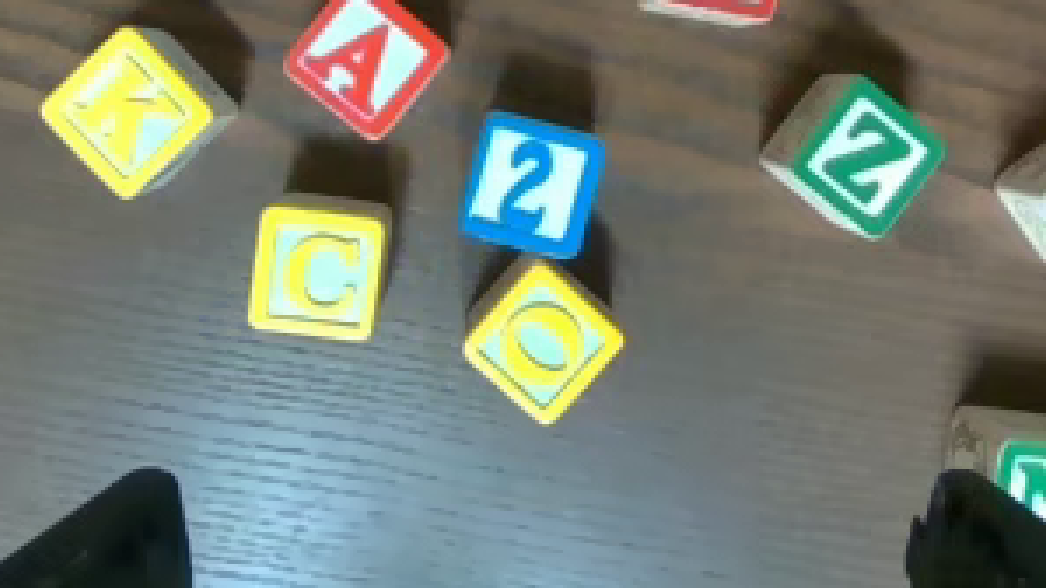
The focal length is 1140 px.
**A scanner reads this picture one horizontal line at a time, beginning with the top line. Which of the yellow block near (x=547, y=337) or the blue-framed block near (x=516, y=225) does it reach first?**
the blue-framed block

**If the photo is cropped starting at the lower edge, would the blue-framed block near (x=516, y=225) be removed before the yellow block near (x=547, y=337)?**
no

